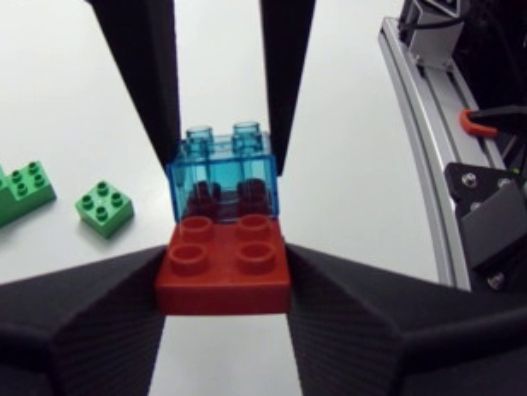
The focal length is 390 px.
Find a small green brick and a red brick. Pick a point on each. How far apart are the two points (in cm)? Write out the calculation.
Small green brick: pixel (101, 206), depth: about 27.0 cm
Red brick: pixel (226, 263), depth: about 9.3 cm
Offset across the image: about 9.0 cm
Depth offset = 27.0 - 9.3 = 17.7 cm
Distance = sqrt(offset across the image^2 + depth offset^2) = sqrt(9.0^2 + 17.7^2) = 19.9 cm
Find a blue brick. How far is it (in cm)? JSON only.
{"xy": [221, 175], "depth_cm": 11.8}
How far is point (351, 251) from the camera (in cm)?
27.7
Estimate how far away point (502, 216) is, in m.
0.204
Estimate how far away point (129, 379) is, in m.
0.066
